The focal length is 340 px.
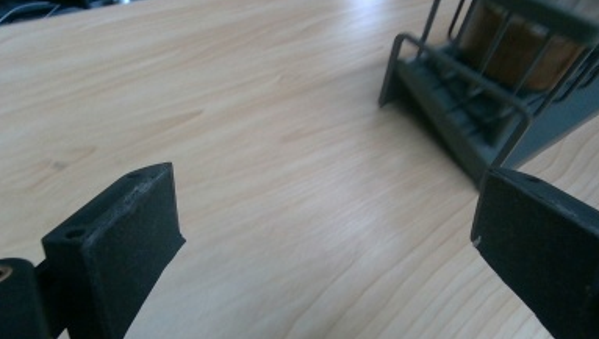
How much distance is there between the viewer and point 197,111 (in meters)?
0.240

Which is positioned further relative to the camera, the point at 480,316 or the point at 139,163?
the point at 139,163

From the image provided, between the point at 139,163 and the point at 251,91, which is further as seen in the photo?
the point at 251,91

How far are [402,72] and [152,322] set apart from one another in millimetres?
200

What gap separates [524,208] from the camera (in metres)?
0.078

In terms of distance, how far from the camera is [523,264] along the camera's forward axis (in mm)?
79

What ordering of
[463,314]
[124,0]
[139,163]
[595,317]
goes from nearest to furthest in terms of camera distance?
[595,317] < [463,314] < [139,163] < [124,0]

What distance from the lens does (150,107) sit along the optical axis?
24.1cm

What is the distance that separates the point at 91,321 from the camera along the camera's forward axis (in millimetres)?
64

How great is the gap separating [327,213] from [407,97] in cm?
12.6

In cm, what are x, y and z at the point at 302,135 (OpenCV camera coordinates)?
(0.2, -2.3, 22.9)

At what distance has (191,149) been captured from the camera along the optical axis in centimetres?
21.6

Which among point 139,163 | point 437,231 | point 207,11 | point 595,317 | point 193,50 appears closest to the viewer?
point 595,317

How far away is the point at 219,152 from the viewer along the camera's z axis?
216 millimetres

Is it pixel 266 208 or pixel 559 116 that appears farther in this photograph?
pixel 559 116

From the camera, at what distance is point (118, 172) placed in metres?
0.201

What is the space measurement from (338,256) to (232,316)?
5.9 centimetres

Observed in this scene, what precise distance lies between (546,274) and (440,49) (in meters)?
0.183

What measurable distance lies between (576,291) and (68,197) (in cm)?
22.1

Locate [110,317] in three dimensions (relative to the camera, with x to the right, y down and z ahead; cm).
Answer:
(-3.7, 2.9, 6.5)

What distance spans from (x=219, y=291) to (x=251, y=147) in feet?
0.309

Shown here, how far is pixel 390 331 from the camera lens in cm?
15.2

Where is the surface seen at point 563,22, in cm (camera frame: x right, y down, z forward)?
(10.6, -5.9, 13.7)
